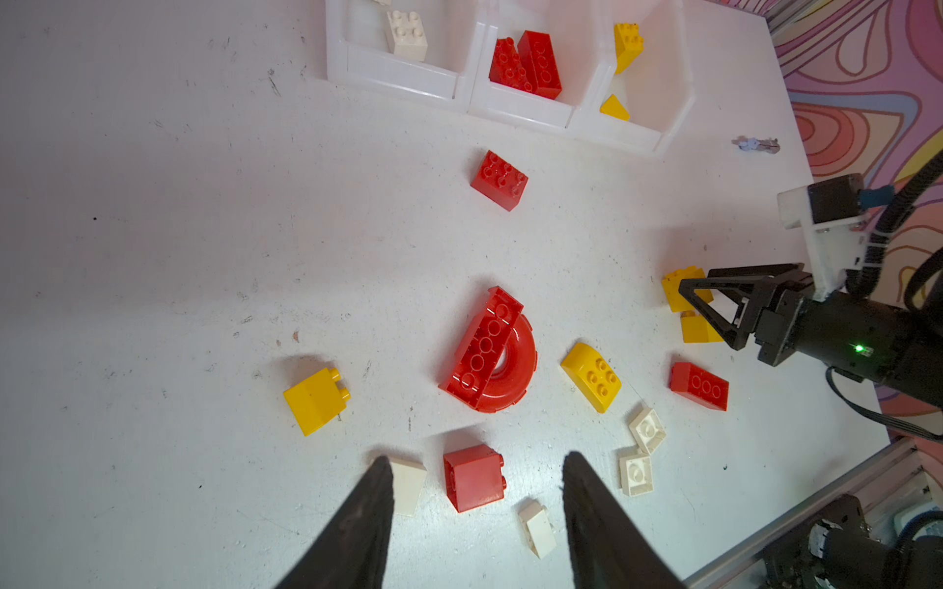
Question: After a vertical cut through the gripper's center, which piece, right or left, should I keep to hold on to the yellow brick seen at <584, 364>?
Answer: Right.

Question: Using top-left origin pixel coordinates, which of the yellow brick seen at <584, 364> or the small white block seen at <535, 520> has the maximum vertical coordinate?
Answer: The small white block.

